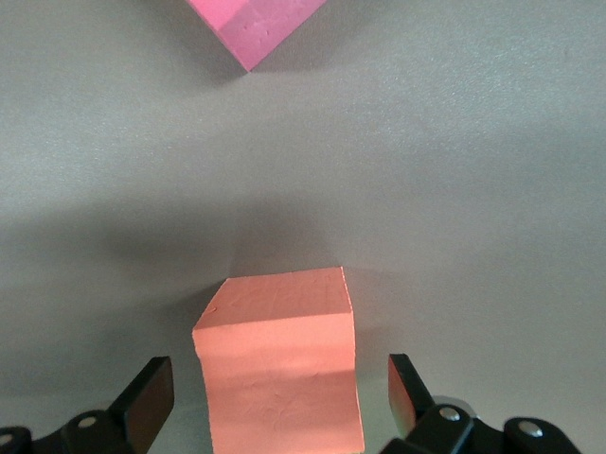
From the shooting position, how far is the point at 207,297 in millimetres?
193

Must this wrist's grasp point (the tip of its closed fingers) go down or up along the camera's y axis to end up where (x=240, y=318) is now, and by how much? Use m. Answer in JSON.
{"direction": "up", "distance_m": 0.027}

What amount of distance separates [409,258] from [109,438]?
14.6 cm

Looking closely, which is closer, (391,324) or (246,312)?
(246,312)

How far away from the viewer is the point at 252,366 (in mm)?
132

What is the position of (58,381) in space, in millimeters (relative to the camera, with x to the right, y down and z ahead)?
(-140, 87, 206)

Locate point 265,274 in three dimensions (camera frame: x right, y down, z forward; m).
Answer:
(-0.021, 0.024, 0.191)

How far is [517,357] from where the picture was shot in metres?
0.198

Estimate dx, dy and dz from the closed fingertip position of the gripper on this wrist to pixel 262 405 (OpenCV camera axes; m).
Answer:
(-0.005, 0.005, -0.030)

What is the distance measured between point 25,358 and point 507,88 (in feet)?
0.952

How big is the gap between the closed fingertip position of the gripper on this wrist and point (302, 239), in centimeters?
6.0

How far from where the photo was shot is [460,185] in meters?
0.181

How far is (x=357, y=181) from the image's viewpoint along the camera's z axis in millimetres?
182

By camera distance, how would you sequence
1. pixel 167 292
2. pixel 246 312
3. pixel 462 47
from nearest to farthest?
pixel 246 312 < pixel 462 47 < pixel 167 292

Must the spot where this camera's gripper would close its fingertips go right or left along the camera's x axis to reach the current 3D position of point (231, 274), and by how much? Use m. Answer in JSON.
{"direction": "left", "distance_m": 0.028}

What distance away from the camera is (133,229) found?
187mm

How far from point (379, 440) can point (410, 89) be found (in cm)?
19.2

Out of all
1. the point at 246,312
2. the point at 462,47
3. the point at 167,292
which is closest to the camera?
the point at 246,312

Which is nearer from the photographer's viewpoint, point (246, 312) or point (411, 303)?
point (246, 312)

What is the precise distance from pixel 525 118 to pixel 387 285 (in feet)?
0.344

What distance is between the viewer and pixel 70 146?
18.1 centimetres

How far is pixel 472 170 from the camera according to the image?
180 mm

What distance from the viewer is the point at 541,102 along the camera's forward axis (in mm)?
173

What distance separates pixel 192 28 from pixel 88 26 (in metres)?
0.049

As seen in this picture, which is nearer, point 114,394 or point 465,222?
point 465,222

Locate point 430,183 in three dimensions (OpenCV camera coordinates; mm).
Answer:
(62, -23, 181)
